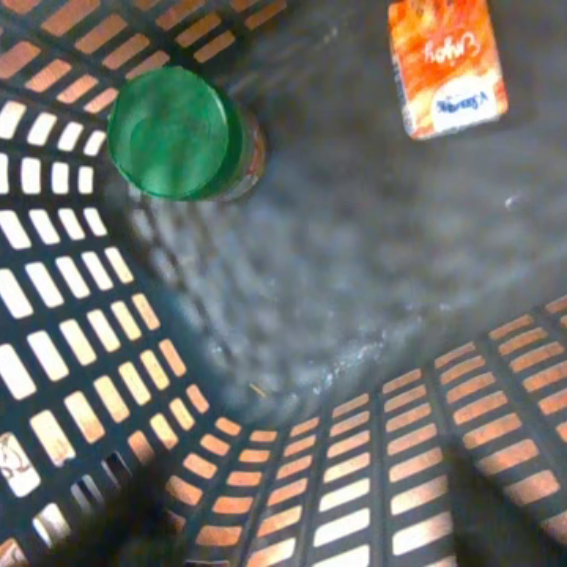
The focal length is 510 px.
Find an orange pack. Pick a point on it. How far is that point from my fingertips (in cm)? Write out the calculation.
Where the fingertips would meet: at (305, 465), depth: about 9.5 cm
Orange pack: at (446, 62), depth: about 30.4 cm
Forward = object depth - fingertip depth = 30.4 - 9.5 = 20.9 cm
Right of the fingertips: about 8.2 cm
Down from the fingertips: about -16.7 cm
Straight-line distance = sqrt(forward^2 + right^2 + down^2) = sqrt(20.9^2 + 8.2^2 + (-16.7)^2) = 28.0 cm
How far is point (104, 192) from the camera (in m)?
0.362
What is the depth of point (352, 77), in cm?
32.3
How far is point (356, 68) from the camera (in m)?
0.322
